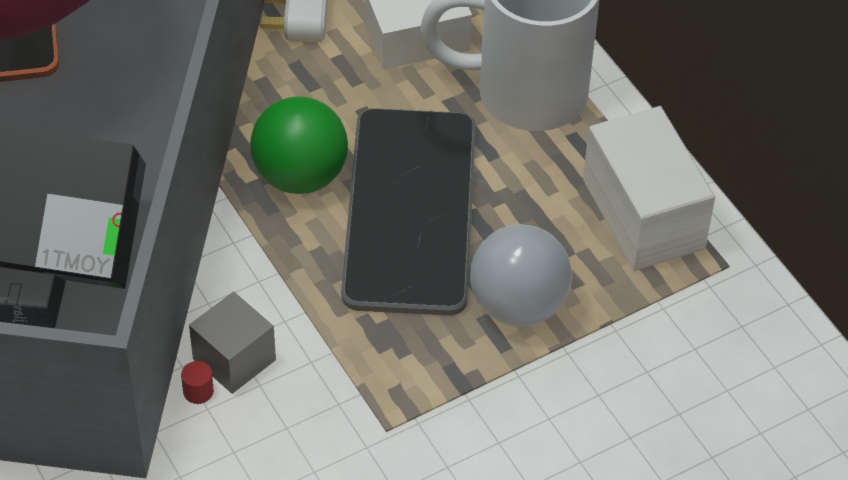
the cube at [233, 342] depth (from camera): 118 centimetres
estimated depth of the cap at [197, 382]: 119 centimetres
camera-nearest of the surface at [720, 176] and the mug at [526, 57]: the mug at [526, 57]
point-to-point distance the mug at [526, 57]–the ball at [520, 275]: 15 centimetres
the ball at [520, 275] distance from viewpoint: 119 centimetres
